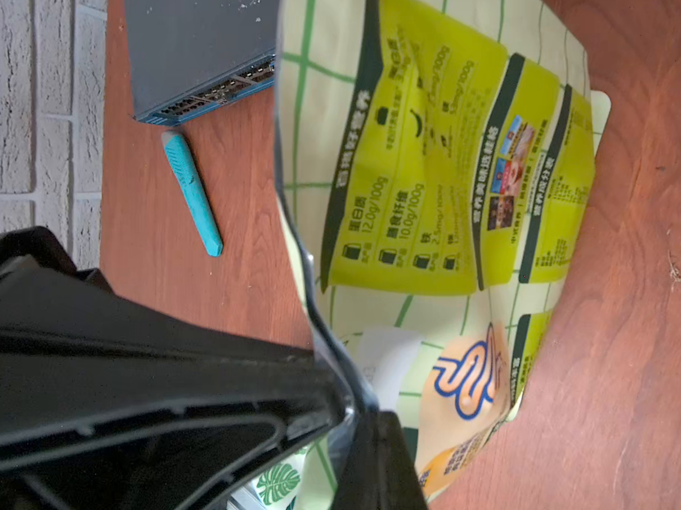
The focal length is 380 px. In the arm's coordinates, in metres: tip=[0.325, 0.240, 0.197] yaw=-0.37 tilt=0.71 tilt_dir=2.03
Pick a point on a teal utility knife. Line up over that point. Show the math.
Teal utility knife: pixel (177, 150)
Going straight down, the gripper lands at: (446, 379)
Error right in the picture ≈ -0.387 m
Error up in the picture ≈ 0.121 m
Picture right, in the arm's axes = (cos(yaw), sin(yaw)) = (cos(-0.37), sin(-0.37)) = (0.932, -0.362)
Picture up, in the arm's axes = (-sin(yaw), cos(yaw)) = (0.362, 0.932)
Move = error right × picture right + error up × picture up = -0.387 × (0.932, -0.362) + 0.121 × (0.362, 0.932) = (-0.317, 0.253) m
Target = tip + move = (0.325, 0.240) + (-0.317, 0.253) = (0.008, 0.493) m
Distance to move = √((-0.317)² + 0.253²) = 0.406 m
Lined up before the move (within 0.02 m)? 0.406 ≥ 0.02, so no
